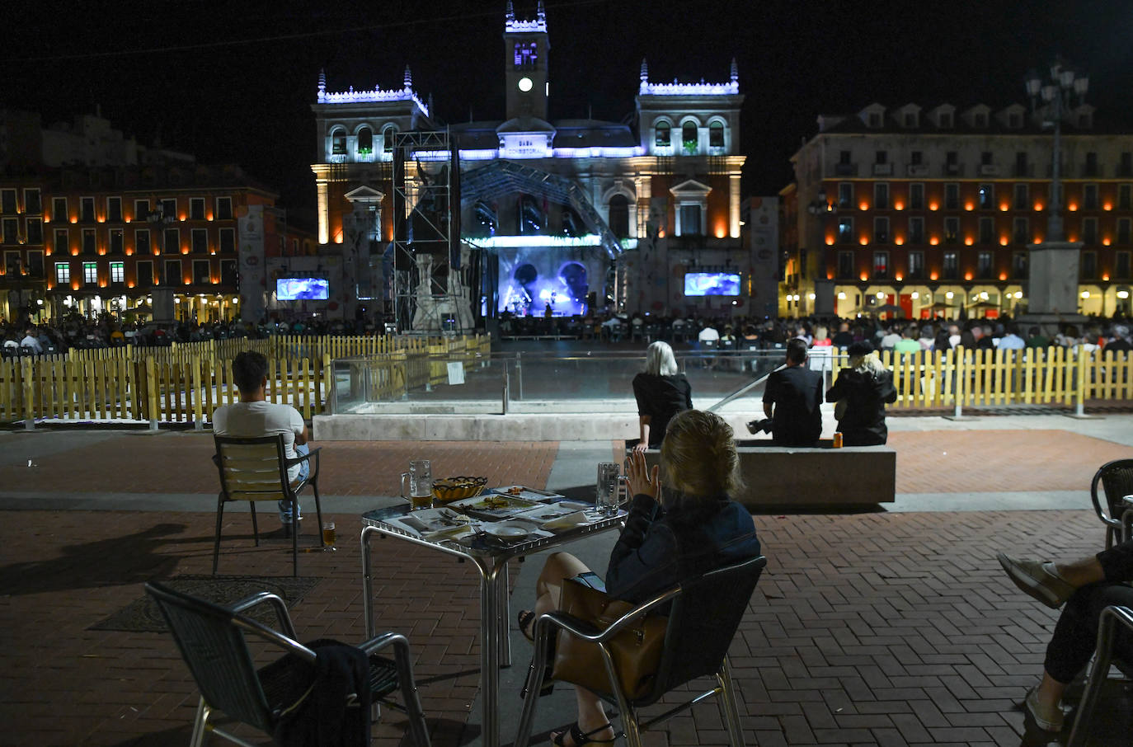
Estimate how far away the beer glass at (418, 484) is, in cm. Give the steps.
Edge pixels: (416, 460), (416, 509)
Real size: about 24.2 cm
Size in pixels = 509 - 460 = 49 px
Focal length: about 830 px
Distance from the camera = focal length * real size / size in pixels = 830 * 24.2 / 49 = 409.9 cm
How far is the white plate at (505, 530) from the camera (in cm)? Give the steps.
Edge pixels: (482, 529), (534, 529)
Real size: about 21.2 cm
Size in pixels = 534 - 482 = 52 px
Distance from the camera = focal length * real size / size in pixels = 830 * 21.2 / 52 = 338.4 cm
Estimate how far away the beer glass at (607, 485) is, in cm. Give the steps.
Edge pixels: (612, 461), (608, 515)
Real size: about 26.1 cm
Size in pixels = sqrt((612 - 608)^2 + (515 - 461)^2) = 54 px
Distance from the camera = focal length * real size / size in pixels = 830 * 26.1 / 54 = 401.2 cm
